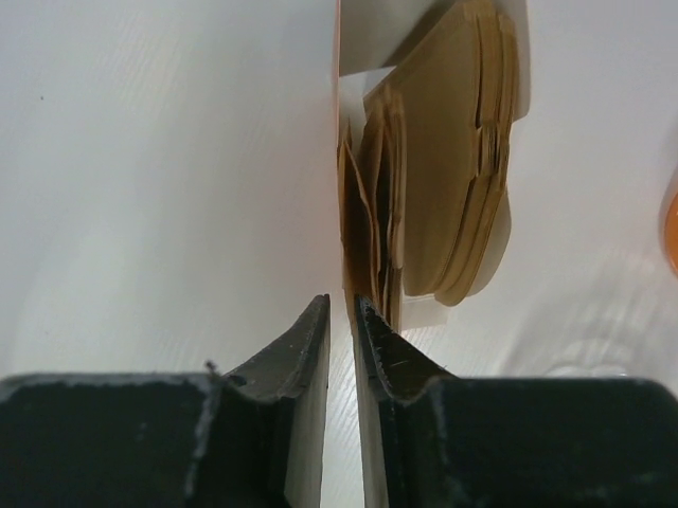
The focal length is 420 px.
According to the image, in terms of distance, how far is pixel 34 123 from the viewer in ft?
0.753

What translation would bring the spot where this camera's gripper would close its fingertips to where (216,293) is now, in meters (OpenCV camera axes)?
(-0.073, 0.005, 0.092)

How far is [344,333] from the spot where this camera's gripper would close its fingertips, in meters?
0.102

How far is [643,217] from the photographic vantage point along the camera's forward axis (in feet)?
0.829

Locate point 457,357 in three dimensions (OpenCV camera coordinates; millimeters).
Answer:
(69, 61, 252)

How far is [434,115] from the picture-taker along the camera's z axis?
0.504 feet

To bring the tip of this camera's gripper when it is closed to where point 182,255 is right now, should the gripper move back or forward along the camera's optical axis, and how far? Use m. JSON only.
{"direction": "forward", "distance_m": 0.089}

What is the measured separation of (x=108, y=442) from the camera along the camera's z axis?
0.031m

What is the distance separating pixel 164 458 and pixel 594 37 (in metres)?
0.304

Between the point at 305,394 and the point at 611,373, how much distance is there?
26.0 centimetres

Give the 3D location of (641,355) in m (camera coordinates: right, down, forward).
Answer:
(0.188, 0.062, 0.259)

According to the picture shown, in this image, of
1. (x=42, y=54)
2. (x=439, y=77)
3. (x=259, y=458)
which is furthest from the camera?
(x=42, y=54)

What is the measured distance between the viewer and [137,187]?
0.235 metres

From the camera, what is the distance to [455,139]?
0.145 meters

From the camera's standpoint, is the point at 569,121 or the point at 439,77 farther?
the point at 569,121

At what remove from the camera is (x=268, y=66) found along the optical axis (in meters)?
0.234

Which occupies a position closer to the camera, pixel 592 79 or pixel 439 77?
pixel 439 77

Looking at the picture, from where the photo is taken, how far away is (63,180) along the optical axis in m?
0.232

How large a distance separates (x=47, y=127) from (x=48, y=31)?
5.2 centimetres

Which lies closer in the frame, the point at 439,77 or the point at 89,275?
the point at 439,77

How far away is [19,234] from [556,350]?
1.067 ft

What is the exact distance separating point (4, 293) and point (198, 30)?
0.613 ft

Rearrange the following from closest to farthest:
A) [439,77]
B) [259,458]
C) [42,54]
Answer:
[259,458] < [439,77] < [42,54]

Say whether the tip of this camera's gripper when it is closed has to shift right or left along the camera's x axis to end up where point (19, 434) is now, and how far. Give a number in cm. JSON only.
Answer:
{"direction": "left", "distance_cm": 2.3}

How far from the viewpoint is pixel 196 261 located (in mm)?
240

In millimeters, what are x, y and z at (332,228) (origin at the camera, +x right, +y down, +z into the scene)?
(-7, -17, 243)

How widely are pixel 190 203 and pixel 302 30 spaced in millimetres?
118
